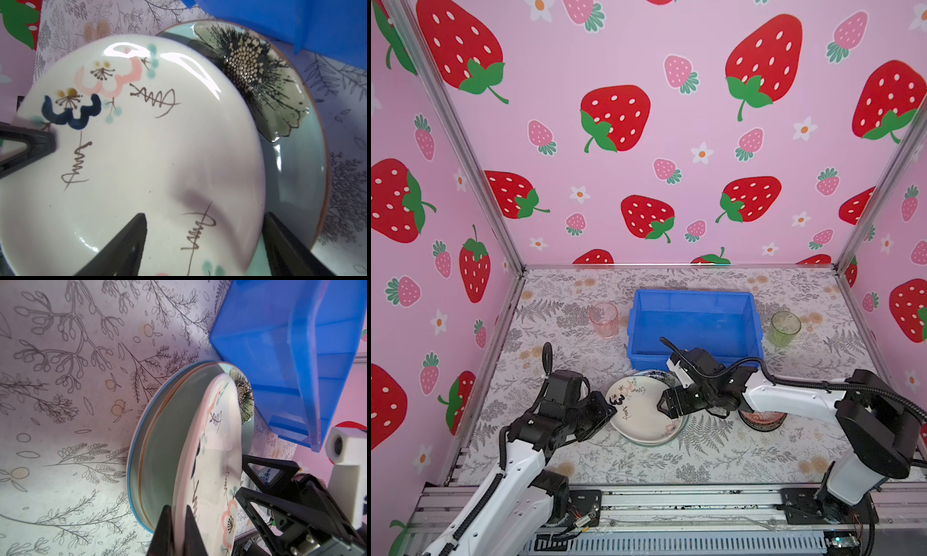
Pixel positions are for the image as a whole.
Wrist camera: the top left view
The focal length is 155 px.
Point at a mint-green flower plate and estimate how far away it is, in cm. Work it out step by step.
Pixel: (294, 167)
Endpoints: (207, 20), (326, 212)
Size in the image = sqrt((326 - 207)^2 + (212 - 20)^2) = 226 px
Real size ≈ 13.2 cm
Distance from the camera = focal length * real size / size in the image = 155 * 13.2 / 226 = 9.1 cm
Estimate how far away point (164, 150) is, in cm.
12.2
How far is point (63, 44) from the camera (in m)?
0.28
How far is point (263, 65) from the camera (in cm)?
9.6
